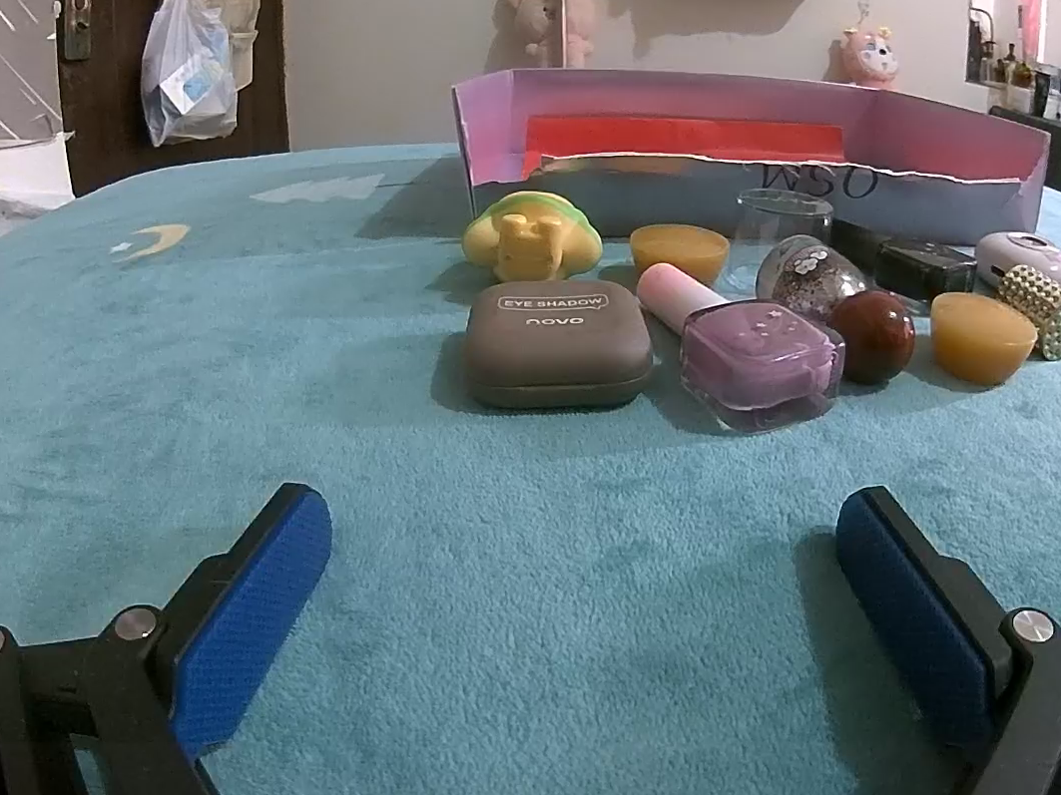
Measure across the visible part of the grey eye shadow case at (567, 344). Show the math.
Actual size ≈ 4.7 cm
Edges: (464, 347), (650, 342)
Size in the image = √((650 − 464)² + (347 − 342)²) = 186 px
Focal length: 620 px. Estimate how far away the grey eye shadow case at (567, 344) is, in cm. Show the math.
Depth = focal length × actual size ÷ size in the image = 620 × 4.7 ÷ 186 = 15.7 cm
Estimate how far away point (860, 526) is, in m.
0.097
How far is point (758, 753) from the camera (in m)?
0.069
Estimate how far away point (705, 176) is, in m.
0.254
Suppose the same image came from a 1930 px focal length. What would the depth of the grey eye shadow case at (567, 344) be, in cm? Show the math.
Depth = focal length × actual size ÷ size in the image = 1930 × 4.7 ÷ 186 = 48.8 cm
